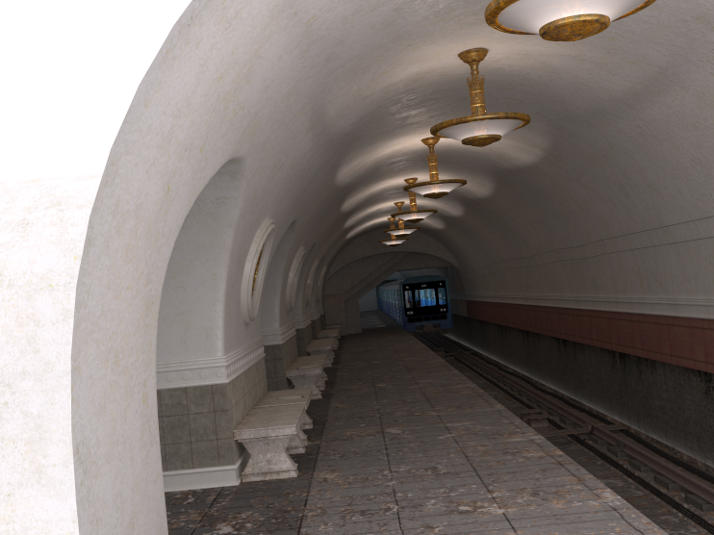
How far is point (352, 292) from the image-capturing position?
3430 cm

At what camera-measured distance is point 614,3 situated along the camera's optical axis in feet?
15.6

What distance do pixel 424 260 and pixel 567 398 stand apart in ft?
56.5

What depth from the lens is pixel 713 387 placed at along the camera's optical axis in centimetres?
1077

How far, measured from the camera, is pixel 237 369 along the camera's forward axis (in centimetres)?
882

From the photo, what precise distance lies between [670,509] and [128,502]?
290 inches

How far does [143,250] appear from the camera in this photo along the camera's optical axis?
481 centimetres

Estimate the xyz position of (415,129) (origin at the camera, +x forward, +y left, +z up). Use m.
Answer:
(12.46, -0.85, 2.01)

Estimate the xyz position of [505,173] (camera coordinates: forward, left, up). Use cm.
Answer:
(1567, -272, 171)

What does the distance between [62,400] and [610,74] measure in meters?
6.27

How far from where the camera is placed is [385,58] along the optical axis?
7868 millimetres

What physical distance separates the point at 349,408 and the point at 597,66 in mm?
6214

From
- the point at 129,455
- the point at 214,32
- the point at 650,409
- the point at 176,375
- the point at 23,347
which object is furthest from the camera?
the point at 650,409

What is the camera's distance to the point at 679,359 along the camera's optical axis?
1155 cm

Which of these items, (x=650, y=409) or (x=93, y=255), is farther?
(x=650, y=409)

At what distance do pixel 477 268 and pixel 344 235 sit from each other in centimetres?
517

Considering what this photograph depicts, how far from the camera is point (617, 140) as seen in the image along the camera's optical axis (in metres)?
10.6

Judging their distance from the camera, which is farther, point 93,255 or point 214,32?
point 214,32

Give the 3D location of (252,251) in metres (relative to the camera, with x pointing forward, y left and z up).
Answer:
(9.20, 1.13, 0.17)

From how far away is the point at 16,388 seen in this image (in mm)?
5403

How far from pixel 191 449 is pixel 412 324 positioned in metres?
29.7

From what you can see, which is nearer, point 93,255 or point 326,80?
point 93,255

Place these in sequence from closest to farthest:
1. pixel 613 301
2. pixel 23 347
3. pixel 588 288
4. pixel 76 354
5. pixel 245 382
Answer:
pixel 76 354 → pixel 23 347 → pixel 245 382 → pixel 613 301 → pixel 588 288
